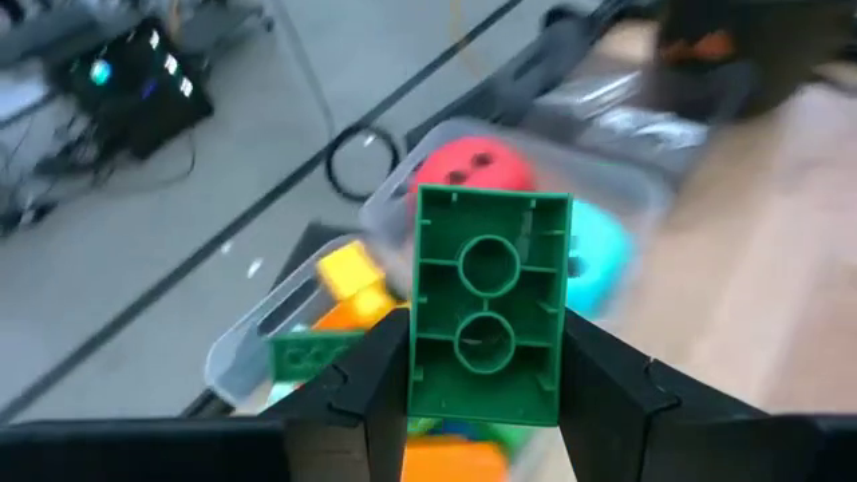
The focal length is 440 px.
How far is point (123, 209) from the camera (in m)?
1.841
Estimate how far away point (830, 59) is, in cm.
47.7
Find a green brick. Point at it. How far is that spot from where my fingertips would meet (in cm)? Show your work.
Where the fingertips would meet: pixel (472, 321), depth: about 11.0 cm
Green brick: pixel (484, 307), depth: about 9.3 cm
Forward = object depth - fingertip depth = 9.3 - 11.0 = -1.7 cm
Right of the fingertips: about 0.1 cm
Down from the fingertips: about -0.6 cm
Distance = sqrt(forward^2 + right^2 + down^2) = sqrt((-1.7)^2 + 0.1^2 + (-0.6)^2) = 1.8 cm
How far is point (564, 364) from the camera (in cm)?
8.7
